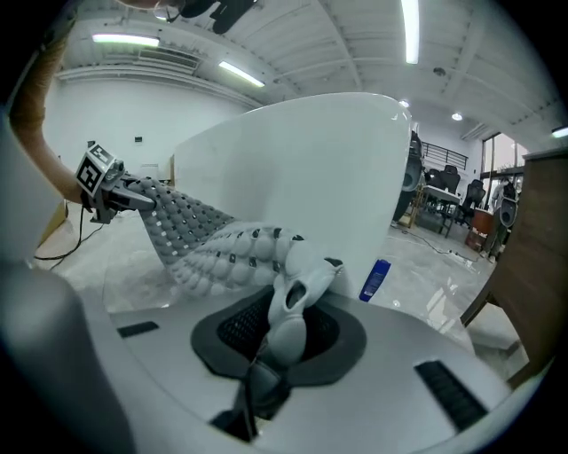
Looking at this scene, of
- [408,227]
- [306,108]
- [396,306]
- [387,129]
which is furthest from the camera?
[408,227]

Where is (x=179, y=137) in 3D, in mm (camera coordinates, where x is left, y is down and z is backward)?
(2593, -2098, -2512)

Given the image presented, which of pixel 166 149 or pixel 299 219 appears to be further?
pixel 166 149

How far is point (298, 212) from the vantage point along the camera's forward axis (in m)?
0.30

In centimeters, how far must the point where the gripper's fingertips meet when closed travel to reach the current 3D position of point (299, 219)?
21.4

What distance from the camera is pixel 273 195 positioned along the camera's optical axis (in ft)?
1.10

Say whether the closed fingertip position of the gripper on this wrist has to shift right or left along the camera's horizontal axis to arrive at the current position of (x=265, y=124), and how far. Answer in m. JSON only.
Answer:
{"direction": "left", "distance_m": 0.040}

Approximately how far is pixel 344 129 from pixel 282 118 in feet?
0.50

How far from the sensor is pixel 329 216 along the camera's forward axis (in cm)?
26.8

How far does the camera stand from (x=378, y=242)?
0.745 ft

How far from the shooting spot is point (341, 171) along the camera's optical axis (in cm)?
23.6

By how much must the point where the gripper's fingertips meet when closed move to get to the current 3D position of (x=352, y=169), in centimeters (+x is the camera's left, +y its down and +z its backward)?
(-13.5, -15.0, -11.7)

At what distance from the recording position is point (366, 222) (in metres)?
0.23

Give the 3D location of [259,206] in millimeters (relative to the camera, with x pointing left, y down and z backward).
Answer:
(68, -44, -370)

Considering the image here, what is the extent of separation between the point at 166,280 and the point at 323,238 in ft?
1.67

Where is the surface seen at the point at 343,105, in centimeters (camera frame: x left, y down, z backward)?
(-11.6, -22.4, -19.7)

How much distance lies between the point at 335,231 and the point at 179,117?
4.25 meters

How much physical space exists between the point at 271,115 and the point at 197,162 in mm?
484

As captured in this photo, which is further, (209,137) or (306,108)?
(209,137)

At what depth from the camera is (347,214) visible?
0.25m

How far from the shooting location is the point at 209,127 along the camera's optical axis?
293.6 cm

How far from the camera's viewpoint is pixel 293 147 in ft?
0.91

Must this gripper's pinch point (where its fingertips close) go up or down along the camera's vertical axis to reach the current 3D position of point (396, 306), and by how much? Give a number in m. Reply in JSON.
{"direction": "down", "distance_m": 0.282}

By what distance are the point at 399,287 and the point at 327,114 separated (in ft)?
2.46

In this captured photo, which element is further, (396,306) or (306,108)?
(396,306)

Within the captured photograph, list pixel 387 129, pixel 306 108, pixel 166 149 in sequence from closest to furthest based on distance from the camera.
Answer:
pixel 387 129 < pixel 306 108 < pixel 166 149

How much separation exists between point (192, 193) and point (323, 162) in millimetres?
740
